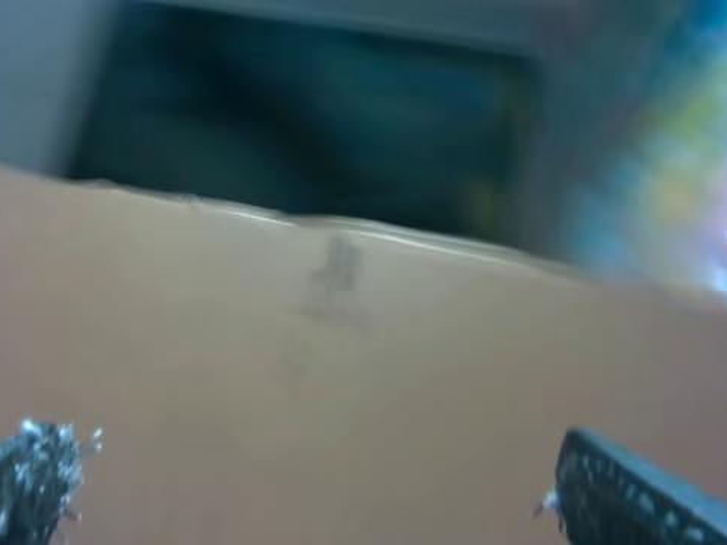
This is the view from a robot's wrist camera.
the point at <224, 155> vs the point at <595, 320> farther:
The point at <224, 155>
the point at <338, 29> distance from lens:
2.031 m
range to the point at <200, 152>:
1.999 m
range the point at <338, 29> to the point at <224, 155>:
0.705 m
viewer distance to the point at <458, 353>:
0.718 m
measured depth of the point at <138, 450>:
0.699 m
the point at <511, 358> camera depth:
0.715 m
